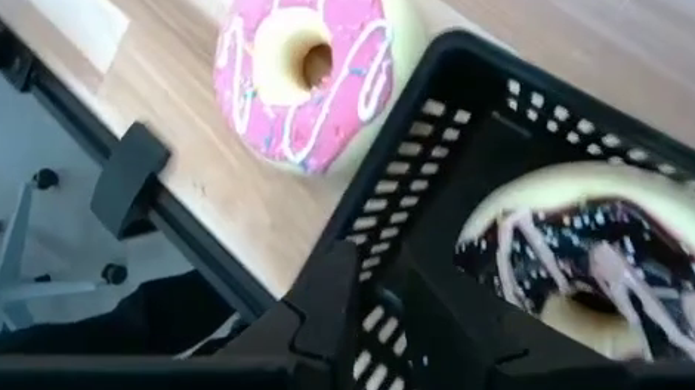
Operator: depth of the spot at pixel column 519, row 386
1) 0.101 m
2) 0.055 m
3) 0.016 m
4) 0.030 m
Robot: 2
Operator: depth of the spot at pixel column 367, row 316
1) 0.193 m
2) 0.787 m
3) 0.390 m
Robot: 1
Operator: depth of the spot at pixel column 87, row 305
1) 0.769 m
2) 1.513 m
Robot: 2
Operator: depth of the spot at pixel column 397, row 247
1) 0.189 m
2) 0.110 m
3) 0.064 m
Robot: 1
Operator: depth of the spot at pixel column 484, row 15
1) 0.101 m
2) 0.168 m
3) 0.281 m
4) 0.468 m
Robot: 2
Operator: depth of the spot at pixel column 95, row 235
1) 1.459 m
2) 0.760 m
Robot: 1
